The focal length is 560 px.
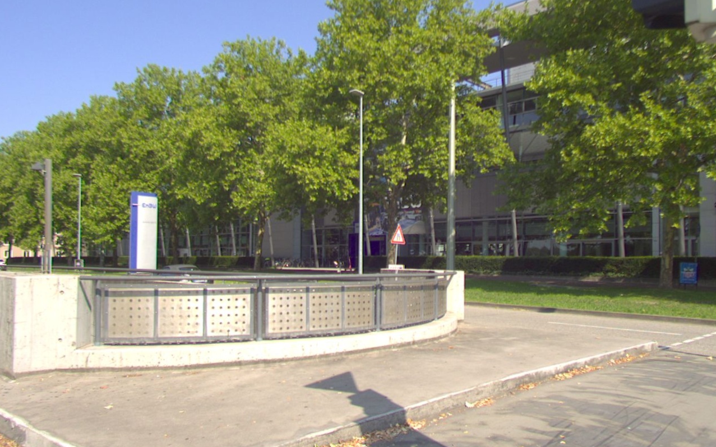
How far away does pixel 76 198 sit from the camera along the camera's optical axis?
181 ft

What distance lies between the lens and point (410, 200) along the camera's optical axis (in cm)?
4008

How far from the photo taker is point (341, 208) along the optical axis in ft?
117

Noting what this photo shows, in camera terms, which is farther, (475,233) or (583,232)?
(475,233)

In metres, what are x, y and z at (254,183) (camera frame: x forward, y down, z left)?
(39.97, -2.75, 7.35)

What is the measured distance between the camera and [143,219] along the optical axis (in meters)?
41.8

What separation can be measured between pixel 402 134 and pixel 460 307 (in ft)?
69.7

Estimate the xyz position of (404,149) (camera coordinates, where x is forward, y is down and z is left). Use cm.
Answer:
(2815, -358, -234)

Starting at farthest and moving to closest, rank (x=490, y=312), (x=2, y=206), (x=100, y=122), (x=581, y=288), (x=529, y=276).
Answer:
(x=2, y=206)
(x=100, y=122)
(x=529, y=276)
(x=581, y=288)
(x=490, y=312)

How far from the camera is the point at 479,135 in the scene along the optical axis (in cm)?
3148

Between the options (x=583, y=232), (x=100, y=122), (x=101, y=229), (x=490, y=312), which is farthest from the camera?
(x=100, y=122)

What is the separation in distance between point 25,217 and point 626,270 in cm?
6703

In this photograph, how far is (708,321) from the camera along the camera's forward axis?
46.2 feet

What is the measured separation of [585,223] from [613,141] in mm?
3258

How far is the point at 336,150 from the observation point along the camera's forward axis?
90.4 ft

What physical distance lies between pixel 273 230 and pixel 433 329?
6381 centimetres

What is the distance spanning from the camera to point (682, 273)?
23.3 metres

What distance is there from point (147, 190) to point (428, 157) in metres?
26.6

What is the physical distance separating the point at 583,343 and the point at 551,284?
66.0ft

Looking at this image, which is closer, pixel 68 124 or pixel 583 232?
pixel 583 232

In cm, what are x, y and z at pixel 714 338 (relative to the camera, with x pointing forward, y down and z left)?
(1105, 223, -711)

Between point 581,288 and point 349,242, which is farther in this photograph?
point 349,242

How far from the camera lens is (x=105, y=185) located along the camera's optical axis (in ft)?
148
